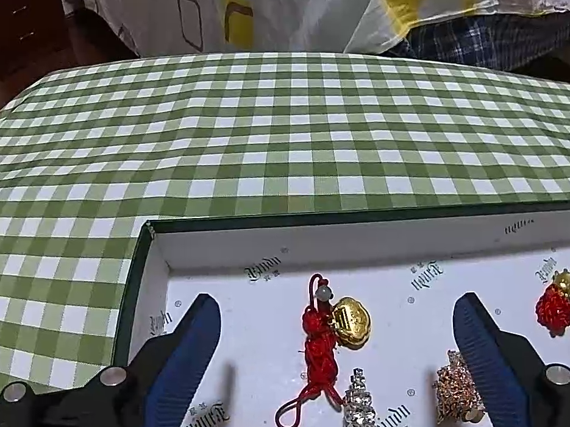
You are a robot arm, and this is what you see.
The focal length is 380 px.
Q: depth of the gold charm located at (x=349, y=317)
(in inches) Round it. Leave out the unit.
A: 6
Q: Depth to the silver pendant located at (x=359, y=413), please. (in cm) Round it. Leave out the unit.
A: 13
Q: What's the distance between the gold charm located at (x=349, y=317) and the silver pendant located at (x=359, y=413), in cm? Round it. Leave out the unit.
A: 4
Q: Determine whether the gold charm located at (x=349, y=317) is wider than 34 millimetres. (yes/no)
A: no
